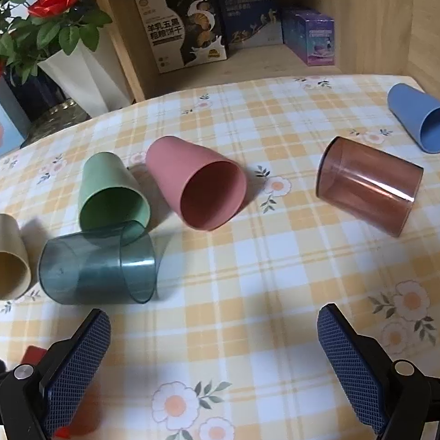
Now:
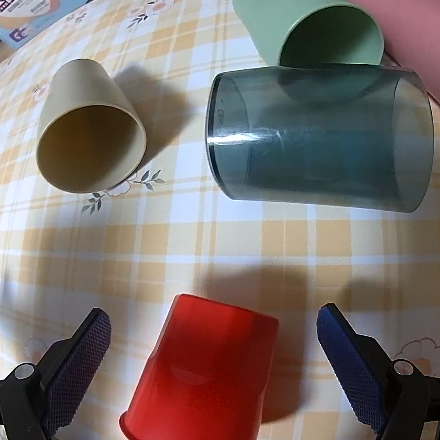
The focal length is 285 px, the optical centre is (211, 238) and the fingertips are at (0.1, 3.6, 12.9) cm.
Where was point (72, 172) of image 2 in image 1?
out of view
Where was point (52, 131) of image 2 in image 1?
out of view
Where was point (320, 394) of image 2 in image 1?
[107, 416]
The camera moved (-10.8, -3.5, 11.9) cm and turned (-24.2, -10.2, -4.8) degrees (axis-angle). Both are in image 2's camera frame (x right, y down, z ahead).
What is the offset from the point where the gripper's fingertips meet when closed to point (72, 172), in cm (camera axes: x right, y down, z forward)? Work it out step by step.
In image 1: out of view, so can't triangulate
Estimated depth ≈ 18.1 cm
Right of the camera ≈ -9.8 cm
Down from the camera ≈ -4.7 cm
Offset = (right, down, depth) - fingertips = (-9.8, -4.7, 18.1) - (0.1, 3.6, 12.9) = (-9.9, -8.3, 5.2) cm
Between the fingers? no
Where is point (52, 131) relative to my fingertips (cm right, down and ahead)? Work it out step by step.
In image 1: out of view, so can't triangulate
Estimated depth ≈ 16.1 cm
Right of the camera ≈ -10.7 cm
Down from the camera ≈ -7.2 cm
Offset = (right, down, depth) - fingertips = (-10.7, -7.2, 16.1) - (0.1, 3.6, 12.9) = (-10.8, -10.8, 3.2) cm
Between the fingers? no
